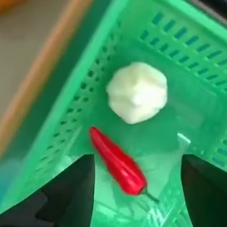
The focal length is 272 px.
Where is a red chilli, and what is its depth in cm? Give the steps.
Location: (120, 166)
Opposite edges: (93, 127), (142, 194)
Span in the image = √((142 - 93)² + (194 - 127)²) = 83 px
Real span ≈ 5.4 cm
Depth = focal length × real span / span in the image = 272 × 5.4 / 83 = 17.7 cm
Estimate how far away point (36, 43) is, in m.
0.171
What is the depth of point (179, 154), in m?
0.186
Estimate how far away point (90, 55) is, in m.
0.120
